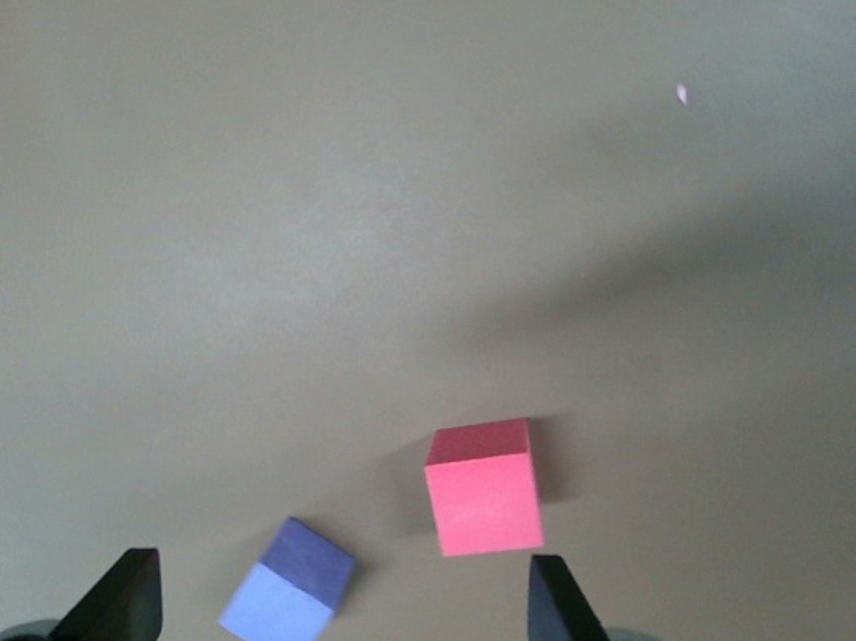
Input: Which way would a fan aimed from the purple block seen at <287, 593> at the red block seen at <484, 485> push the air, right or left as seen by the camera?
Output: right
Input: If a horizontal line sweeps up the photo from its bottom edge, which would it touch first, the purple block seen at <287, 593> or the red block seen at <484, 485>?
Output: the purple block
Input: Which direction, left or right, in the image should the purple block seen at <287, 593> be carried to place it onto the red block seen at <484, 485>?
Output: right
